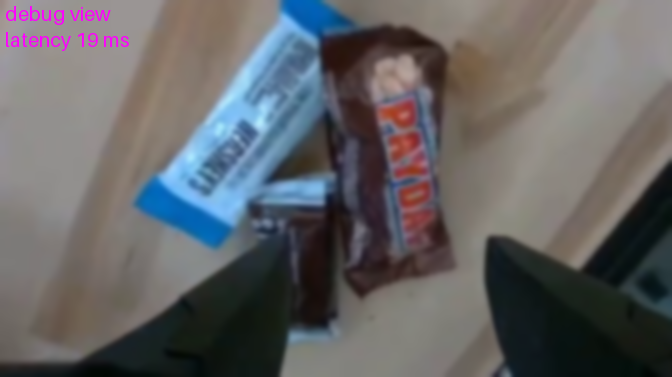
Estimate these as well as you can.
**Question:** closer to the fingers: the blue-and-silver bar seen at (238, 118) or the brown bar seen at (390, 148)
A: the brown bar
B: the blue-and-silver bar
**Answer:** A

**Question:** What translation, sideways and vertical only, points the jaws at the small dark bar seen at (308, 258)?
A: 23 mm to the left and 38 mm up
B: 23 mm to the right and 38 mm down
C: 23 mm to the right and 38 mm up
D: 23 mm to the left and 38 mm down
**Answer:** D

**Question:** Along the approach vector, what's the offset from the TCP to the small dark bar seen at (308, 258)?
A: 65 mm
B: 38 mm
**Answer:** A

